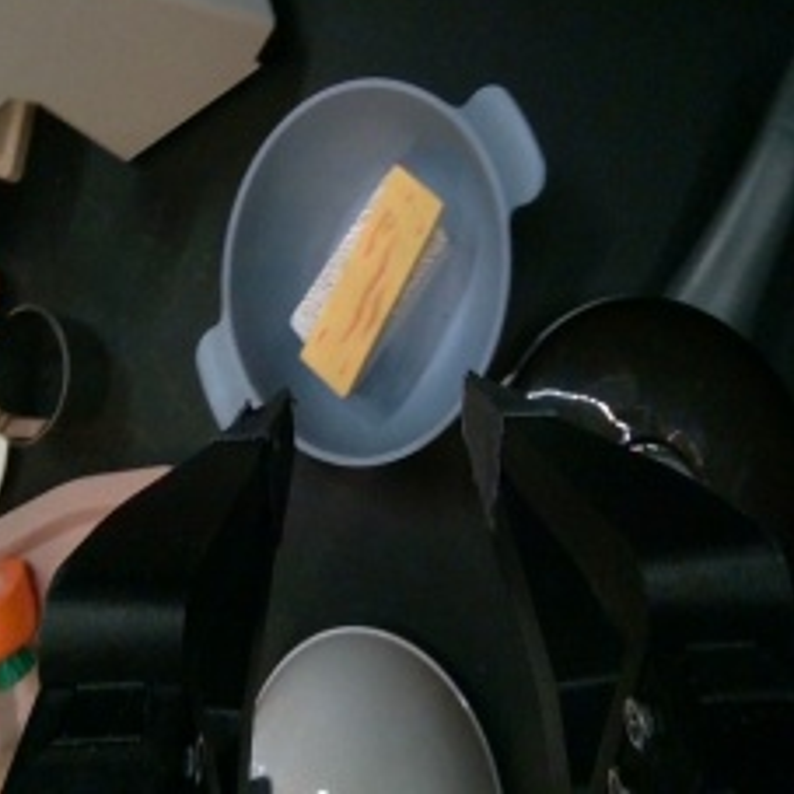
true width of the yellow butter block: 0.03 m.
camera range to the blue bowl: 0.26 m.
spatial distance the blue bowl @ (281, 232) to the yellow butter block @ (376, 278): 0.05 m.
